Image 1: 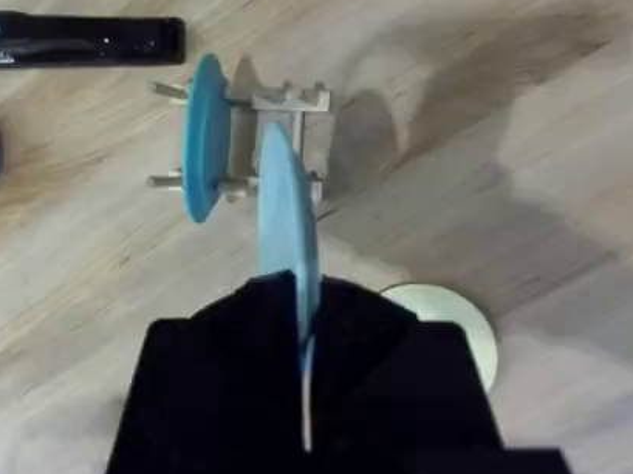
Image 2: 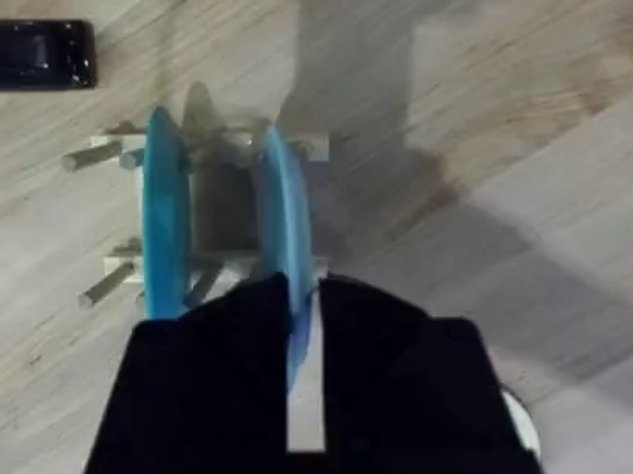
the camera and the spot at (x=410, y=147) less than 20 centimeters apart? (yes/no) No.
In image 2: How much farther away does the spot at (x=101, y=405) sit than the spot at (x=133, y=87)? 4.7 centimeters.
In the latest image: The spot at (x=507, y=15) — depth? 29.2 centimeters.
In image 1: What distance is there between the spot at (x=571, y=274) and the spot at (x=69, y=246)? 40.9 centimeters.
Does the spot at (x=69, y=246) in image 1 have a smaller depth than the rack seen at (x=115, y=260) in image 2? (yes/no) No.
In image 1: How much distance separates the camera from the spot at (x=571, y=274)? 41.9 centimeters.
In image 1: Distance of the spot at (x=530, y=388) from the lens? 43.6 centimeters.
